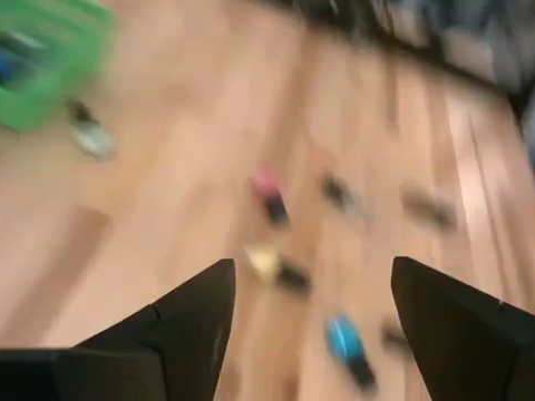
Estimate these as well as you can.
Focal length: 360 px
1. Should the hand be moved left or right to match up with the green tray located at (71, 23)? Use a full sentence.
To line up with the green tray, the gripper must shift left.
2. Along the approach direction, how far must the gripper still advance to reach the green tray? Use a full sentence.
The green tray lies ahead of the gripper tips, along the gripper axis, by 0.301 m.
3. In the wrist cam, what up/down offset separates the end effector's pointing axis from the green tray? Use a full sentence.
To bring the jaws onto the green tray vertically in the wrist view, the gripper should travel 0.103 m up.
